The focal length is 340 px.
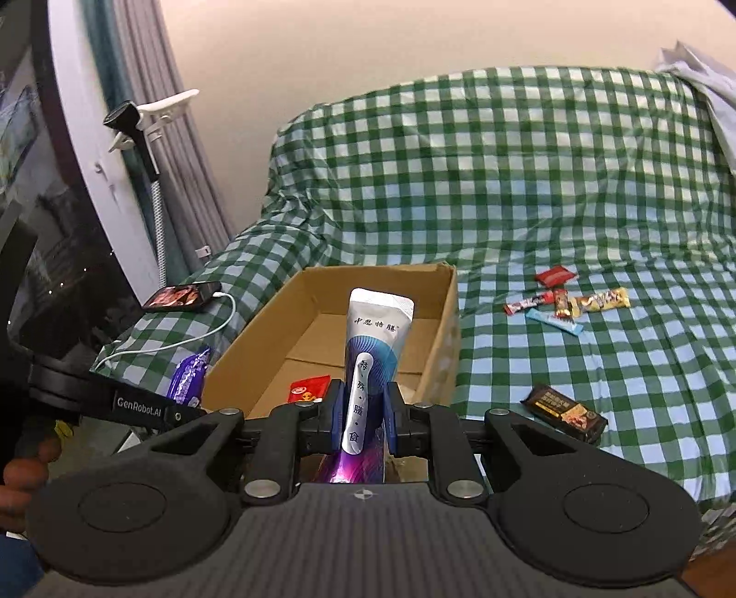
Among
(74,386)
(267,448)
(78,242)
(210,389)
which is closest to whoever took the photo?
(267,448)

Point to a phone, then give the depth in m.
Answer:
(182, 296), 0.549 m

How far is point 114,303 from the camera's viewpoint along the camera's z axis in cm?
122.4

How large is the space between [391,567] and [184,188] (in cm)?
119.8

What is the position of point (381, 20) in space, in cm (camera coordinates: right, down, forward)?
(4.4, -76.5, 68.1)

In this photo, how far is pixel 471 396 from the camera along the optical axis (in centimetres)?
45.2

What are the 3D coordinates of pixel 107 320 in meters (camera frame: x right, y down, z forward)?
(-1.193, 0.064, 1.269)

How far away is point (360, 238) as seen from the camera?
33.75 inches

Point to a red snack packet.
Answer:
(308, 388)

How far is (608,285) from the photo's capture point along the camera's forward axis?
0.551 meters

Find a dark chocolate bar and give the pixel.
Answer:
[564,411]

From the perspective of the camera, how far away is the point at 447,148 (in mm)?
718

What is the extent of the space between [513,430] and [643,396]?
1.445 feet

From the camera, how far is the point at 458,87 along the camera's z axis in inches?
25.96

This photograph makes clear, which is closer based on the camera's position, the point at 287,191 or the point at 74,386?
the point at 74,386

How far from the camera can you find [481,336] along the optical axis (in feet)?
1.816

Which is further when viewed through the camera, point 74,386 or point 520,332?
point 520,332

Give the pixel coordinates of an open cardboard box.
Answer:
(449, 331)

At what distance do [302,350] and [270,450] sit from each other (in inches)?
20.50

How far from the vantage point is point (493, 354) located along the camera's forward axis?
51.0 centimetres

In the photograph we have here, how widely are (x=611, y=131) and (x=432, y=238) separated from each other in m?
0.530
